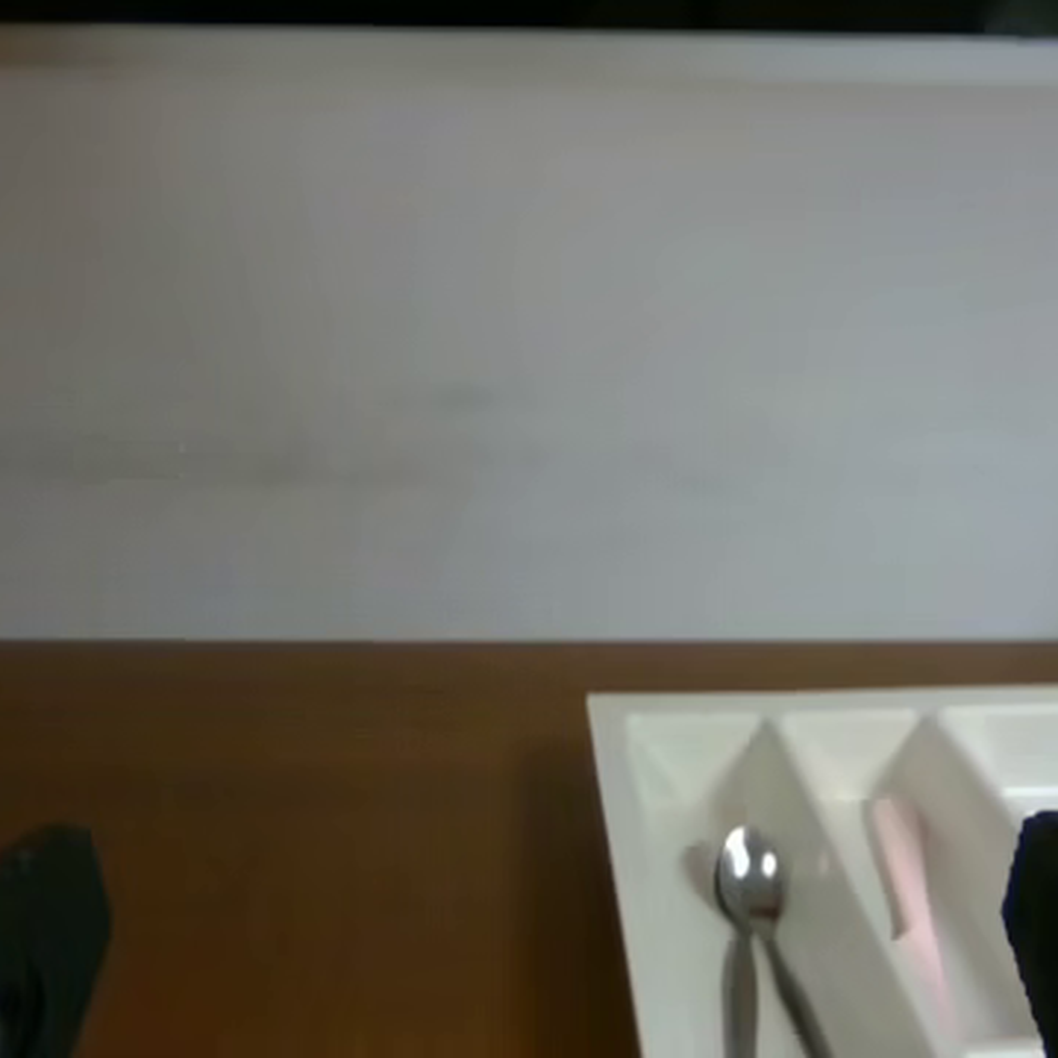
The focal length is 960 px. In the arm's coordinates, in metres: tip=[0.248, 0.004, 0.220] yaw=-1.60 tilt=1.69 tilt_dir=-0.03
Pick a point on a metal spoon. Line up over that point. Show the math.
Metal spoon: at (747, 877)
Spot straight below the gripper: below the picture
Offset right in the picture ≈ 0.084 m
Offset up in the picture ≈ 0.261 m
Picture right, in the arm's axes = (cos(yaw), sin(yaw)) = (cos(-1.60), sin(-1.60)) = (-0.029, -1.000)
Picture up, in the arm's axes = (-sin(yaw), cos(yaw)) = (1.000, -0.029)
Move = offset right × picture right + offset up × picture up = 0.084 × (-0.029, -1.000) + 0.261 × (1.000, -0.029) = (0.259, -0.092) m
Goal = tip + move = (0.248, 0.004) + (0.259, -0.092) = (0.507, -0.088) m
Length of the move = √(0.259² + (-0.092)²) = 0.275 m
Lined up already (within 0.02 m)? 0.275 ≥ 0.02, so no
